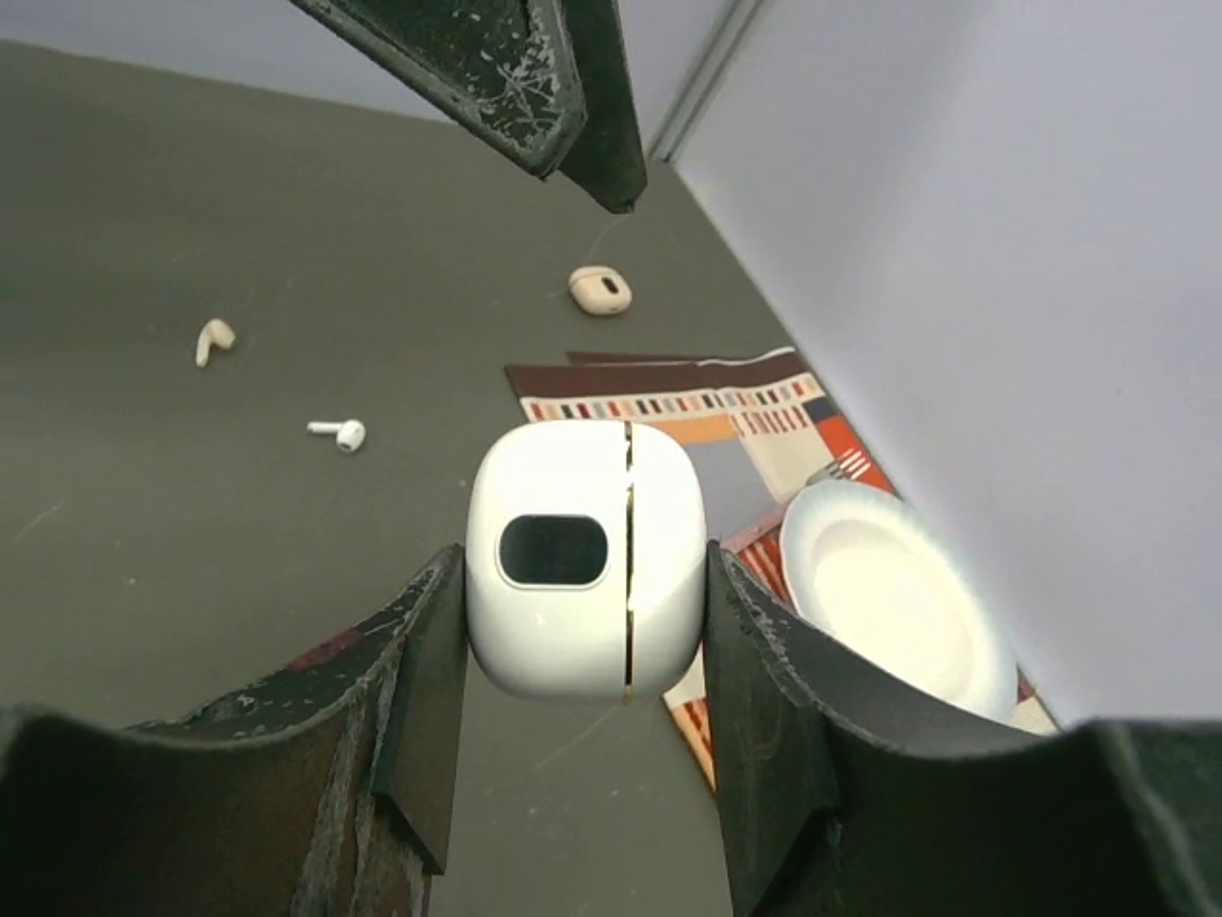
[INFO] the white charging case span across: 42 mm.
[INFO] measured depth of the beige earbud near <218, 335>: 439 mm.
